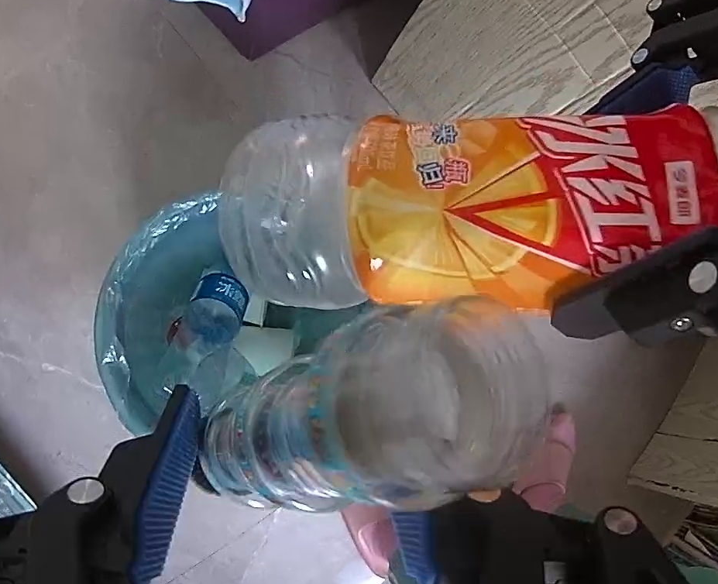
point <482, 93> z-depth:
54 centimeters
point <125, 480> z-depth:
8 centimeters
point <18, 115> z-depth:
55 centimeters
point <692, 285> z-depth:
8 centimeters
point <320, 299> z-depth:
14 centimeters
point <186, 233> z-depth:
40 centimeters
